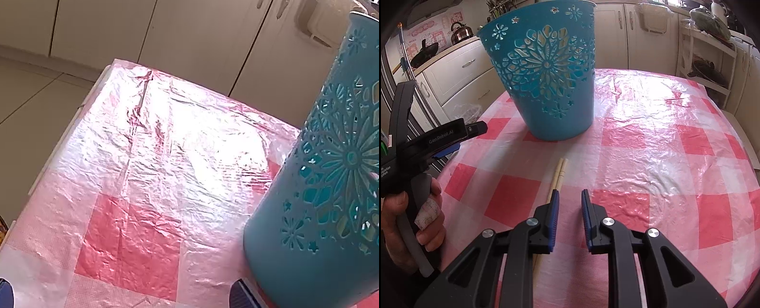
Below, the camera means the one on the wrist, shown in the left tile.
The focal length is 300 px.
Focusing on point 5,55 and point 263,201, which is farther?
point 5,55

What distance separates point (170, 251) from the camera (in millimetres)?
161

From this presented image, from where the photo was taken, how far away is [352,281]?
0.131 metres

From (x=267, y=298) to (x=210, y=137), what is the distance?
0.154 metres

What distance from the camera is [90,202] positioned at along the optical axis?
0.526 feet

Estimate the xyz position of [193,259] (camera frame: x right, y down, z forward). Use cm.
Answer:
(0.4, 6.0, 16.5)

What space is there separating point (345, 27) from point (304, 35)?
17.6 centimetres

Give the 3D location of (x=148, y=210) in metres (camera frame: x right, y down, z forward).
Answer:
(-0.025, 0.034, 0.177)

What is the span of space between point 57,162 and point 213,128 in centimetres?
16.5

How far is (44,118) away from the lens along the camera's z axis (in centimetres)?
89.4

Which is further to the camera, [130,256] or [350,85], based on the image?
[130,256]

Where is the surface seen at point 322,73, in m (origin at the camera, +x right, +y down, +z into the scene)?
(0.517, -0.314, 1.031)

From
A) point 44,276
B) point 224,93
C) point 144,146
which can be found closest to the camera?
point 44,276

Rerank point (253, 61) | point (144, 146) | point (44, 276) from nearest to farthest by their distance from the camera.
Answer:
point (44, 276) → point (144, 146) → point (253, 61)

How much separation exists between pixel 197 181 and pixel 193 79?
37.53 inches

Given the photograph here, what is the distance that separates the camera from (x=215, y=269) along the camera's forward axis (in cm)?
16.5

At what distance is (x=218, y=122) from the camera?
1.015 feet

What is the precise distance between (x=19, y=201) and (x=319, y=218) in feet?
2.263

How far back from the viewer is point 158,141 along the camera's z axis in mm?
236

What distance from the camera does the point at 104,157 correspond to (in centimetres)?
19.3

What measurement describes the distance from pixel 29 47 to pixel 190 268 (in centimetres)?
124.9

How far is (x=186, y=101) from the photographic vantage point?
31.4cm
